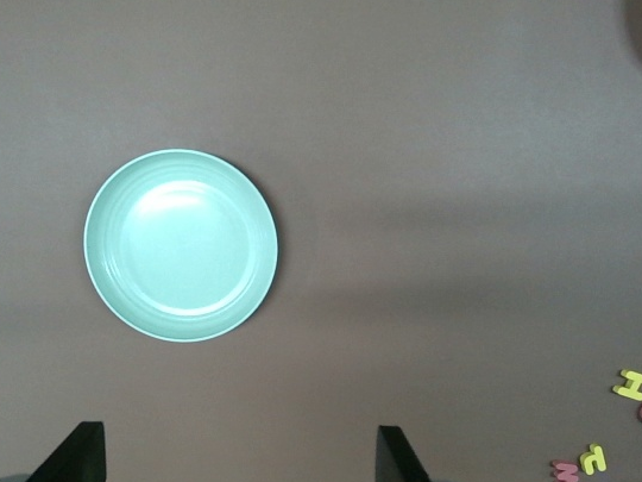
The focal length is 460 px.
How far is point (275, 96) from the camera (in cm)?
46.5
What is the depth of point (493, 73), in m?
0.458
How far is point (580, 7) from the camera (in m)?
0.446
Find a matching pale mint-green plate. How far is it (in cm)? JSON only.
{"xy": [181, 239], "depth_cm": 49.1}
